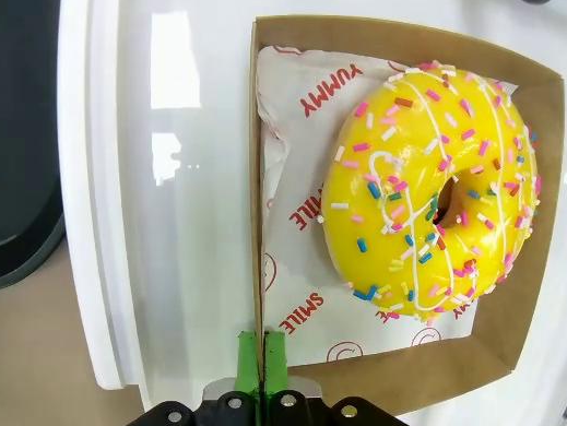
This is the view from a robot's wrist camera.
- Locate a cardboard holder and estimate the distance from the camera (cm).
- <503, 329>, 17 centimetres
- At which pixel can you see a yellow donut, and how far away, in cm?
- <397, 181>, 12 centimetres
